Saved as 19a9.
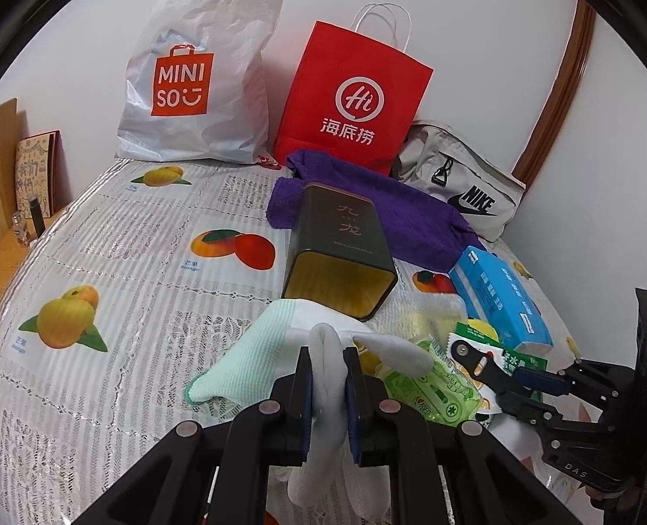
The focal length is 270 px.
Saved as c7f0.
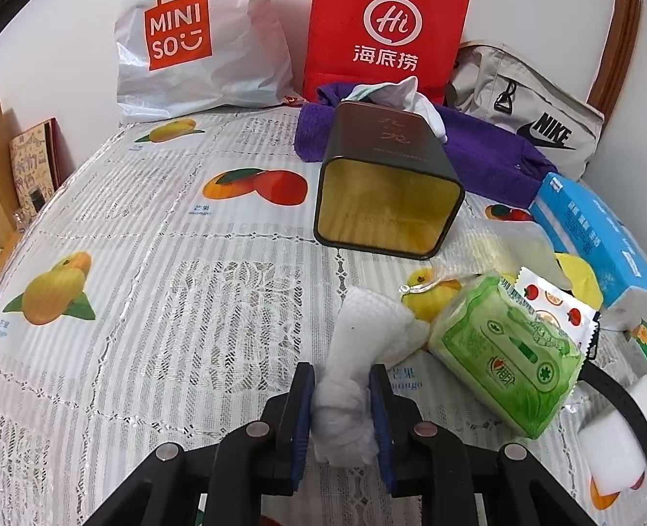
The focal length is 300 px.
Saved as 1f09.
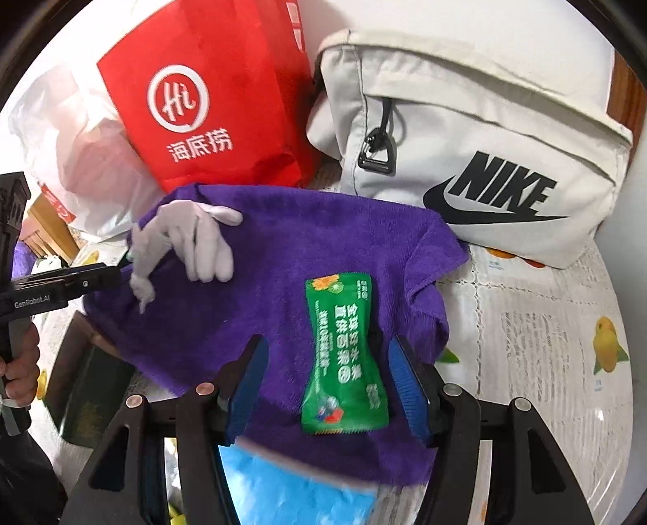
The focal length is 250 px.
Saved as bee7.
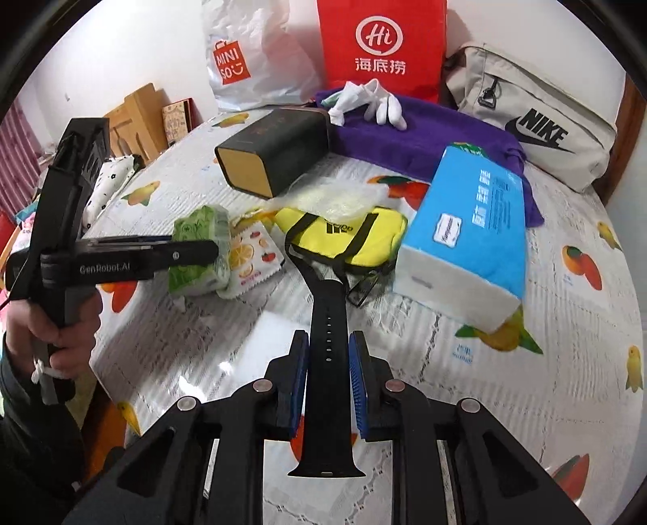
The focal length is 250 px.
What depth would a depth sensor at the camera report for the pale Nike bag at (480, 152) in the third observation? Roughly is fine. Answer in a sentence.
The distance from the camera to the pale Nike bag at (480, 152) in the third observation is 0.15m.
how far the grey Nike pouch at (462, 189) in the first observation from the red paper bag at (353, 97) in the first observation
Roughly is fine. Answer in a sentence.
From the grey Nike pouch at (462, 189) in the first observation to the red paper bag at (353, 97) in the first observation it is 0.28m.
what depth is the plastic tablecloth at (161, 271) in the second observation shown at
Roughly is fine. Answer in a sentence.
Looking through the camera, the plastic tablecloth at (161, 271) in the second observation shown is about 0.16m away.
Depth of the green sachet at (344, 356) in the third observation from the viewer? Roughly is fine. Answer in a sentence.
The camera is separated from the green sachet at (344, 356) in the third observation by 0.16m.
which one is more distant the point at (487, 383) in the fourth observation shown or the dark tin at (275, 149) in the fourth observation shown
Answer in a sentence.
Looking at the point at (487, 383) in the fourth observation shown and the dark tin at (275, 149) in the fourth observation shown, the one further back is the dark tin at (275, 149) in the fourth observation shown.
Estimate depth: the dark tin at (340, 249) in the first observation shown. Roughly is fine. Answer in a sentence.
The dark tin at (340, 249) in the first observation shown appears at a camera distance of 0.19m.
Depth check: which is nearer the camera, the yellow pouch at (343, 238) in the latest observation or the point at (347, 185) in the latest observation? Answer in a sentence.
Of the yellow pouch at (343, 238) in the latest observation and the point at (347, 185) in the latest observation, the lower depth value goes to the yellow pouch at (343, 238) in the latest observation.
